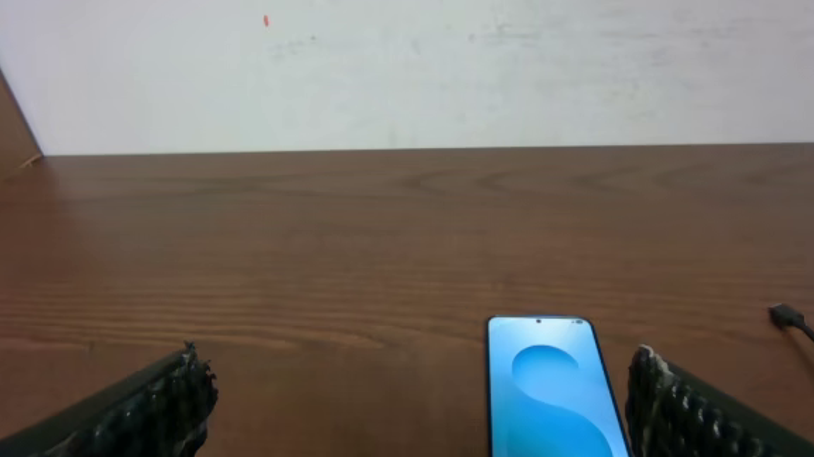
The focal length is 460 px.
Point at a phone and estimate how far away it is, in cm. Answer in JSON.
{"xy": [556, 432], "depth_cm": 25.4}
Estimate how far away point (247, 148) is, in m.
0.623
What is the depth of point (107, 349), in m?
0.325
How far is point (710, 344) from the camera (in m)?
0.314
